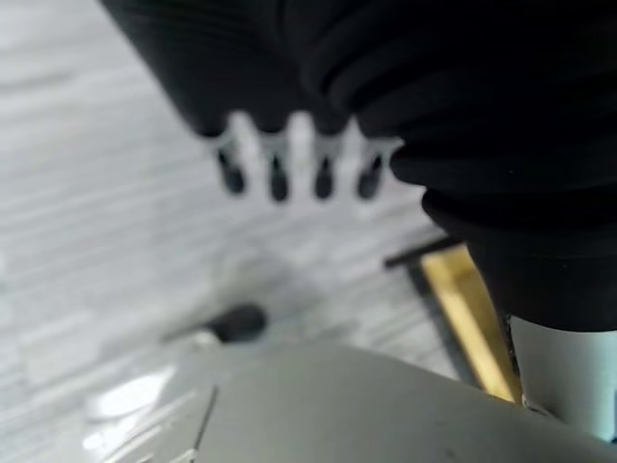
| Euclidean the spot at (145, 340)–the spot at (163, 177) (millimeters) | 312 |
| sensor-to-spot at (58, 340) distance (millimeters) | 491 |
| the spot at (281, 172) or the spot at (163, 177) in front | spot at (281, 172) |
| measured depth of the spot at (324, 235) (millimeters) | 646 |
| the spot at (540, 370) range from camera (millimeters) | 172 |
